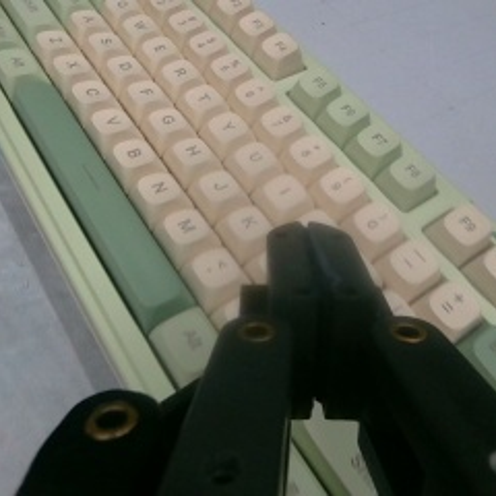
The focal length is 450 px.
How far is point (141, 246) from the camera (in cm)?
14.5
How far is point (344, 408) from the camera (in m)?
0.08
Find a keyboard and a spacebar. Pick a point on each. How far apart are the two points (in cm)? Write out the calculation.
Keyboard: pixel (184, 137), depth ≈ 17.6 cm
Spacebar: pixel (147, 284), depth ≈ 13.8 cm
Offset across the image ≈ 5.4 cm
Depth offset = 17.6 - 13.8 = 3.8 cm
Total distance = √(offset across the image² + depth offset²) = √(5.4² + 3.8²) = 6.6 cm
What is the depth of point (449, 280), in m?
0.15
